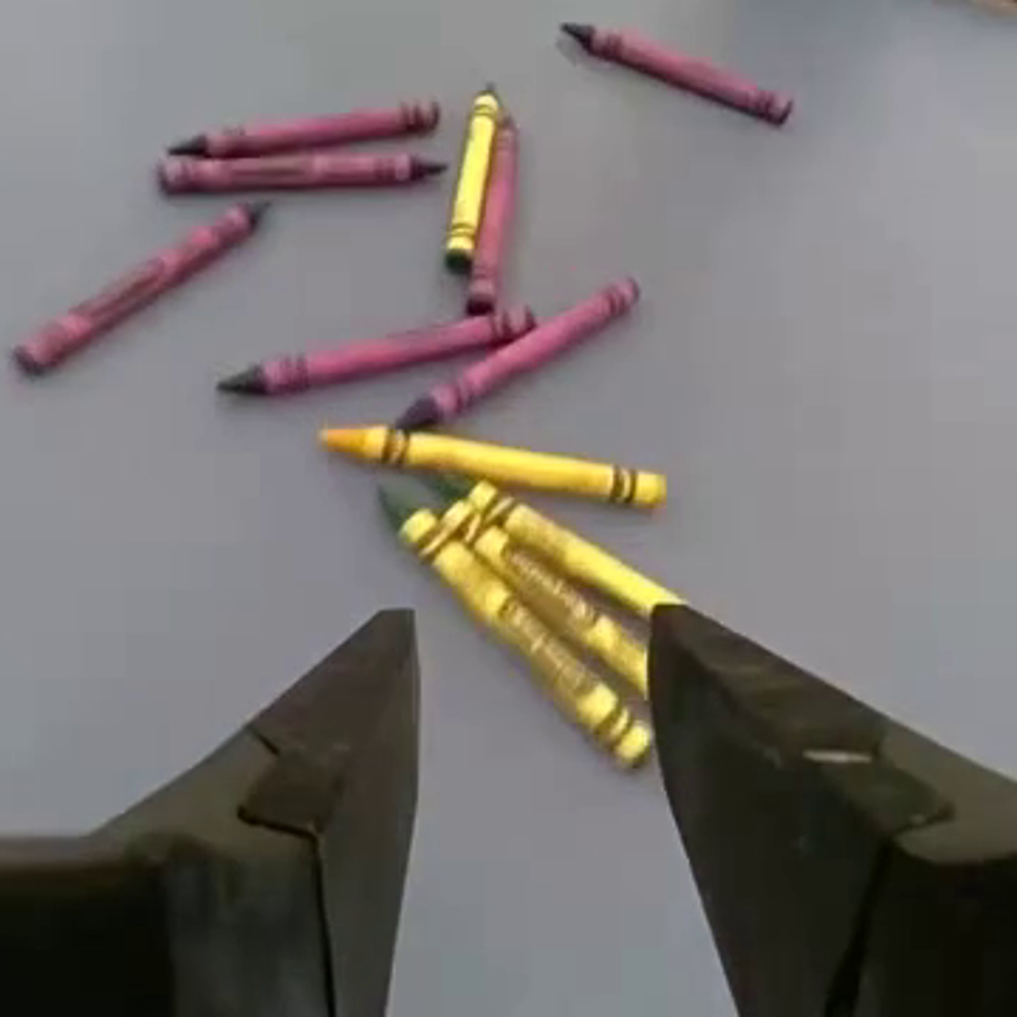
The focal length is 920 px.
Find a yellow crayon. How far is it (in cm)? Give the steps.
Pixel: (563, 476)
Edge pixels: (323, 434), (666, 491)
Apparent size = √((666 - 323)² + (491 - 434)²) = 348 px
Real size ≈ 9.1 cm
Depth = focal length · real size / apparent size = 920 · 9.1 / 348 = 24.1 cm
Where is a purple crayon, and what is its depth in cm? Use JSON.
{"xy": [589, 314], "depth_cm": 27.1}
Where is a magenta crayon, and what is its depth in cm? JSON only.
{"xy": [687, 72], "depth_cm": 34.8}
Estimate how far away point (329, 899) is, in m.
0.064
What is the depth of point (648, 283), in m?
0.291
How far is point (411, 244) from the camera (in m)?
0.288
